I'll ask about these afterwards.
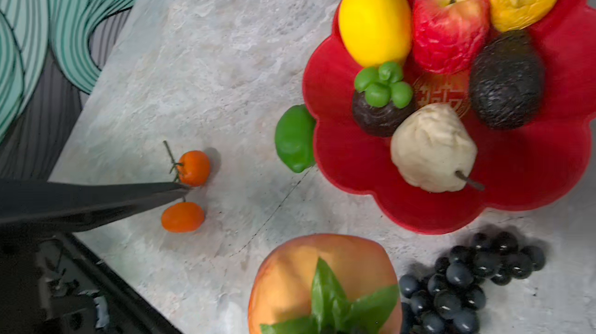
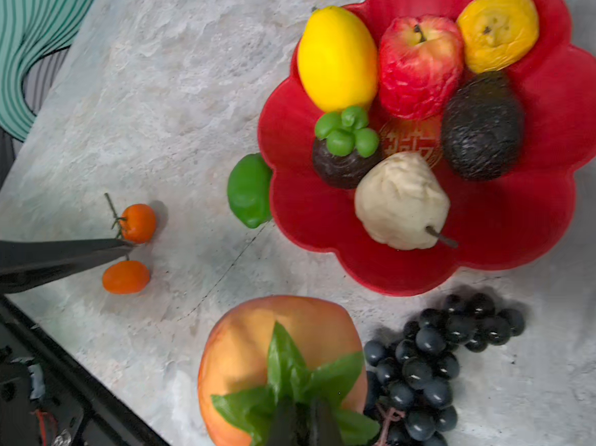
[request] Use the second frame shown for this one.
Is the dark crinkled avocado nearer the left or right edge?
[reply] right
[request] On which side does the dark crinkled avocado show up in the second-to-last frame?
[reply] right
